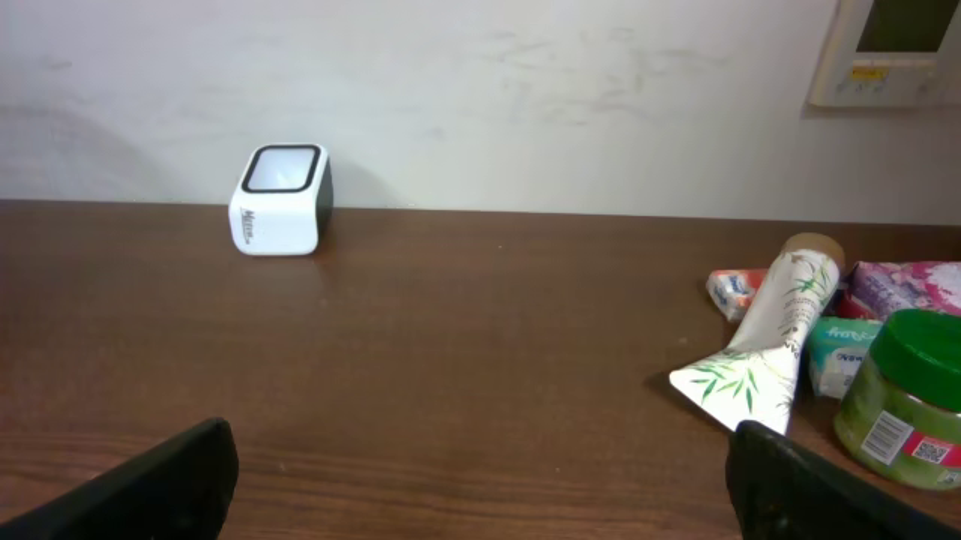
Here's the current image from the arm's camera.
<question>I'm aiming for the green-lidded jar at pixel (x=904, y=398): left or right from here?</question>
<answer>Right</answer>
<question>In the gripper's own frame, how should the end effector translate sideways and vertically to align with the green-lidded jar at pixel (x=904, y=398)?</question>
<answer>Right 231 mm / down 101 mm</answer>
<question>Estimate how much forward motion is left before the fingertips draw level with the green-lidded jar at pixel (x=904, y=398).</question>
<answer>138 mm</answer>
